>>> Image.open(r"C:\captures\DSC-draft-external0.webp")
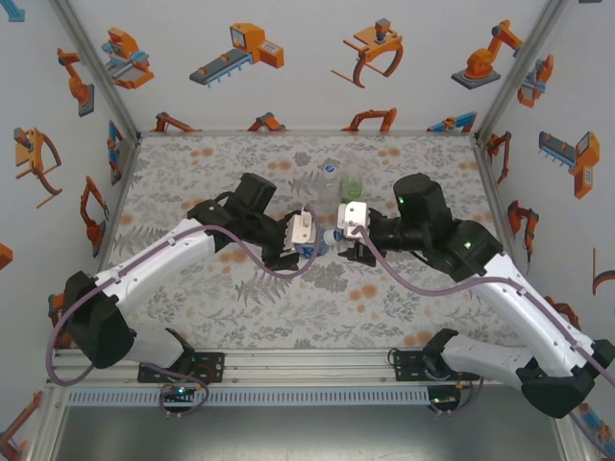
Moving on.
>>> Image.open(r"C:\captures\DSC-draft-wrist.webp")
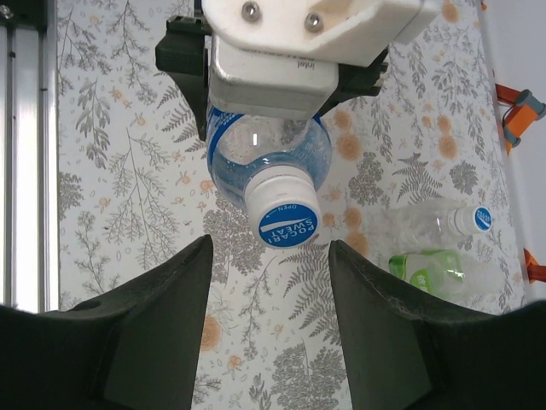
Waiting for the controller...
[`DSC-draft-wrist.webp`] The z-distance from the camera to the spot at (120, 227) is 39 cm.
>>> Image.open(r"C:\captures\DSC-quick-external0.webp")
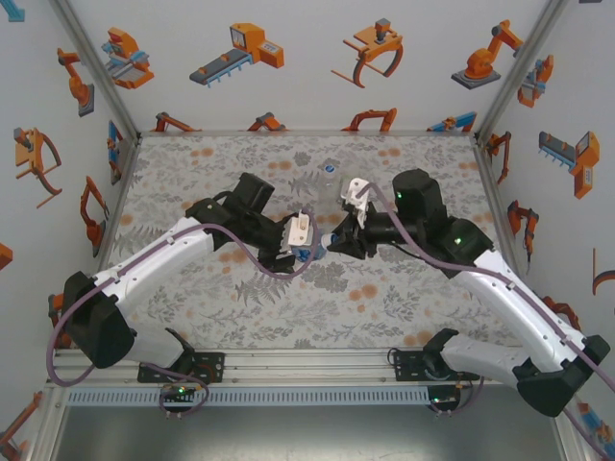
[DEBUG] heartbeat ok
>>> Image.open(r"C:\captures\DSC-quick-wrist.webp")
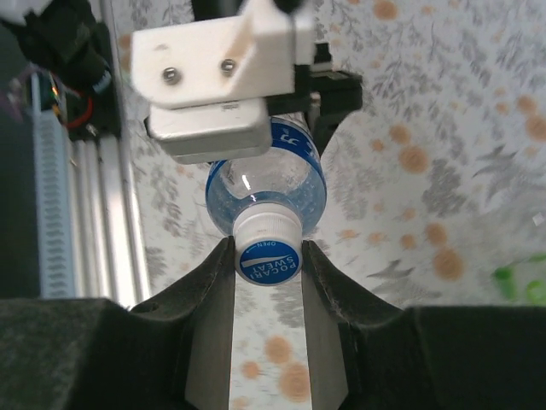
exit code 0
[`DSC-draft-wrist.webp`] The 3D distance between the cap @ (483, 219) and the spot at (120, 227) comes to 40 cm.
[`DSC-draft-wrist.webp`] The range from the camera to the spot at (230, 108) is 12 cm.
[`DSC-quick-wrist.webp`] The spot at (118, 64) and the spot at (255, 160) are 45 cm apart.
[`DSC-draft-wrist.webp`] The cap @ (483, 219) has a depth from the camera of 35 cm.
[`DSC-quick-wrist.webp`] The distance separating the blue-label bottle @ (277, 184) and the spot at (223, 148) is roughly 4 cm.
